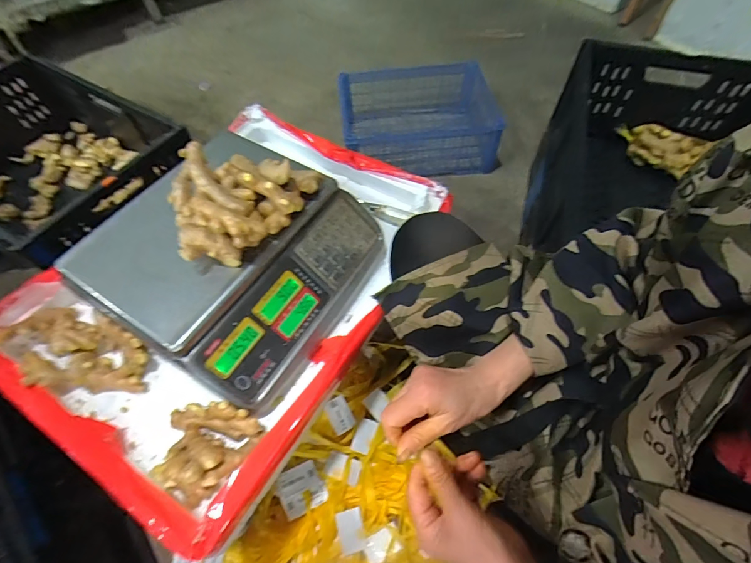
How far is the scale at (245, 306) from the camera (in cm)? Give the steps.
Edge pixels: (98, 225), (297, 376)
Real size: about 35.6 cm
Apparent size = sqrt((297 - 98)^2 + (376 - 225)^2) = 250 px
Focal length: about 380 px
Distance from the camera = focal length * real size / apparent size = 380 * 35.6 / 250 = 54.1 cm
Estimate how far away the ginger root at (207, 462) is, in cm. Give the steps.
Edge pixels: (233, 405), (165, 490)
Real size: about 12.8 cm
Apparent size = sqrt((233 - 165)^2 + (490 - 405)^2) = 109 px
Distance from the camera = focal length * real size / apparent size = 380 * 12.8 / 109 = 44.6 cm
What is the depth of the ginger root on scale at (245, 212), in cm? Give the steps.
Edge pixels: (170, 190), (318, 189)
Real size: about 19.1 cm
Apparent size = sqrt((318 - 170)^2 + (190 - 189)^2) = 148 px
Distance from the camera = focal length * real size / apparent size = 380 * 19.1 / 148 = 49.0 cm
